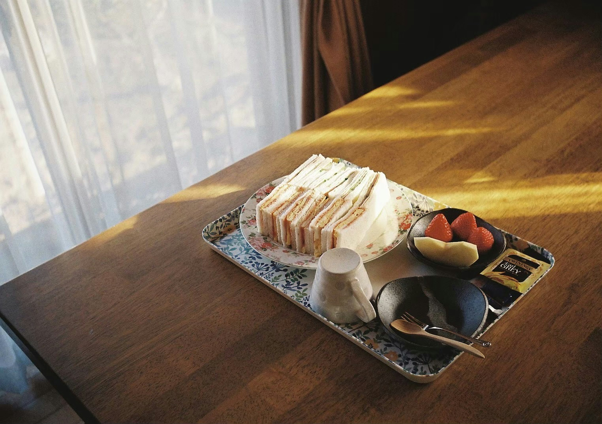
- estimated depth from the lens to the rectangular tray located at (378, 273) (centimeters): 112.9
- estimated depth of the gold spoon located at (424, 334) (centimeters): 100.6
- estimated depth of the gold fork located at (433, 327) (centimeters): 101.9
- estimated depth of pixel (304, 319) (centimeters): 107.1
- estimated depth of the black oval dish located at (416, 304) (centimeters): 105.7
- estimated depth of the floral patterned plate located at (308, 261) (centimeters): 112.4
